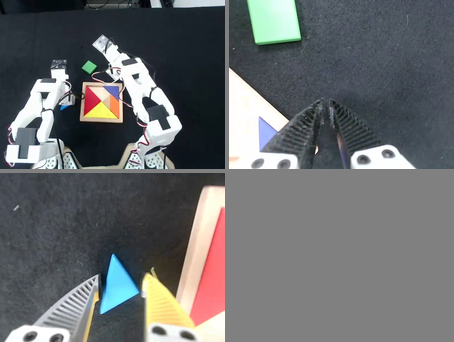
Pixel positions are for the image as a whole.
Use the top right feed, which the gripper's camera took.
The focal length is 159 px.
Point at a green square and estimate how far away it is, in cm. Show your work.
Position in the image: (274, 21)
Endpoints: (250, 22), (297, 17)
Apparent span = √((297 − 250)² + (22 − 17)²) = 47 px
Real span ≈ 3.6 cm
Distance from the camera = focal length × real span ÷ apparent span = 159 × 3.6 ÷ 47 = 12.2 cm
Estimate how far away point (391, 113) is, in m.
0.167
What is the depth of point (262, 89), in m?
0.138
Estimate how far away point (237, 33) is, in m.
0.131
